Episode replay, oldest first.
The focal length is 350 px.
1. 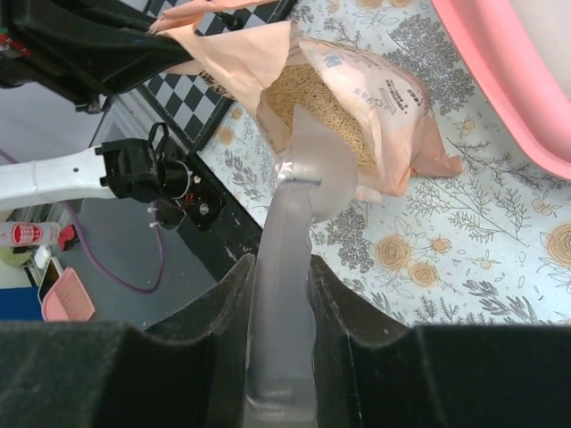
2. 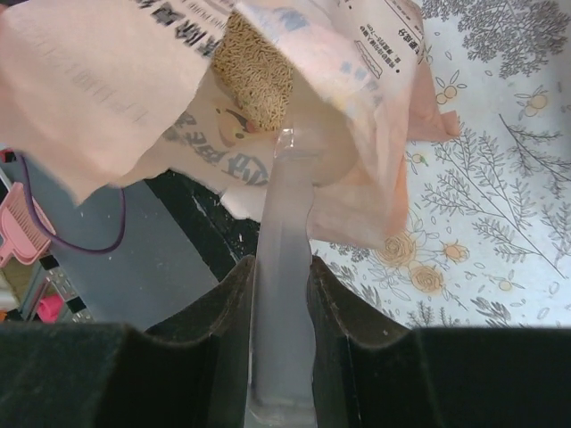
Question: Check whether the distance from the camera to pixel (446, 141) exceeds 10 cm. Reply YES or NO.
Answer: YES

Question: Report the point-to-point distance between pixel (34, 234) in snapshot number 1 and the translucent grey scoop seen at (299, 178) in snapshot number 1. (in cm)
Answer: ~86 cm

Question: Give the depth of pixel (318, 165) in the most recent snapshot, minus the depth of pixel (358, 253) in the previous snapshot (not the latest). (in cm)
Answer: -27 cm

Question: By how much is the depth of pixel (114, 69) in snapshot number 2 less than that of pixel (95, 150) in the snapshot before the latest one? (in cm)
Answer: 34 cm

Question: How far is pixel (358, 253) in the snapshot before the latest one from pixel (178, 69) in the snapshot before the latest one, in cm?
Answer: ~29 cm

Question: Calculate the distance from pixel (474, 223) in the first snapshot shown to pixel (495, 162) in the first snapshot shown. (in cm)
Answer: ~7 cm

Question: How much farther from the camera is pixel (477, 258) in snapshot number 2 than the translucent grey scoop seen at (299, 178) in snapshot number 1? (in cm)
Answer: 13 cm

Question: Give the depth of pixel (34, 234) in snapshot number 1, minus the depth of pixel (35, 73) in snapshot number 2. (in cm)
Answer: 68 cm

